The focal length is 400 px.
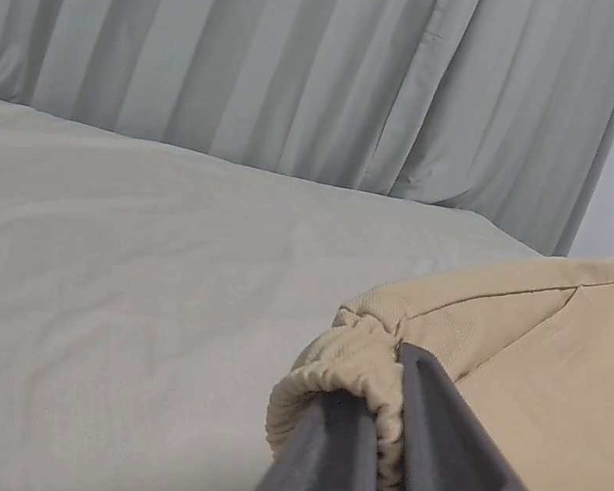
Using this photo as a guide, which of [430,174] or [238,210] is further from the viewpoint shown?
[430,174]

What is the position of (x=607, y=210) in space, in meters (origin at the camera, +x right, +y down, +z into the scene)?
(1.530, -0.106, 1.728)

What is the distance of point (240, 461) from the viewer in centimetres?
30.4

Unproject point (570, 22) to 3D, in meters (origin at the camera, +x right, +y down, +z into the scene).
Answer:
(1.086, -0.887, 1.264)

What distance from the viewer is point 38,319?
34.5 cm

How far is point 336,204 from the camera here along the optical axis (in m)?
1.05

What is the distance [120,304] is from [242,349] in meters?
0.13

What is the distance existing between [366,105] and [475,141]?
0.48 m

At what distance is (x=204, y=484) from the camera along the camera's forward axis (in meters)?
0.28

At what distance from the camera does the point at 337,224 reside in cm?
89.7

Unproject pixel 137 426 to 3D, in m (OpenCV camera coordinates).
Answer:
(-0.128, 0.139, 0.298)

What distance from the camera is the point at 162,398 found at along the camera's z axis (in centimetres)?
33.2

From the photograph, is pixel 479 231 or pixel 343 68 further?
pixel 479 231

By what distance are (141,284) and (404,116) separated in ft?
3.33

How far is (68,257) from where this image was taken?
0.44 metres

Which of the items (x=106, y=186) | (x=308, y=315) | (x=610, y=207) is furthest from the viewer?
(x=610, y=207)

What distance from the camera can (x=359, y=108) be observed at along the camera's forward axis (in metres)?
1.20

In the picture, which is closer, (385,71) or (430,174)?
(385,71)

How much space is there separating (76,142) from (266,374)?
648 mm

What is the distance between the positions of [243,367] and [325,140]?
93.4cm

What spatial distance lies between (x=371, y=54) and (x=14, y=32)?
0.97m

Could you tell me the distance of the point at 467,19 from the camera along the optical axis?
1105 mm

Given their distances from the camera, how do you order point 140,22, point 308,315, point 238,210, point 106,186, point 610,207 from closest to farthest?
point 308,315 < point 106,186 < point 238,210 < point 140,22 < point 610,207
